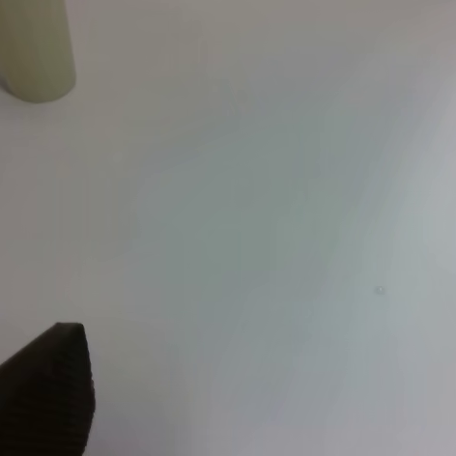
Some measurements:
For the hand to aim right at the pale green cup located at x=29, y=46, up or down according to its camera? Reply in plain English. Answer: The gripper, to aim squarely at the pale green cup located at x=29, y=46, must move in the image up.
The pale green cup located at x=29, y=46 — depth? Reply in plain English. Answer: The range from the camera to the pale green cup located at x=29, y=46 is 41.7 centimeters.
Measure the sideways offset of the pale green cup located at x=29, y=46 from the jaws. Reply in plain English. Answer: The lateral move that lines the hand up with the pale green cup located at x=29, y=46 is 18.2 centimeters left.
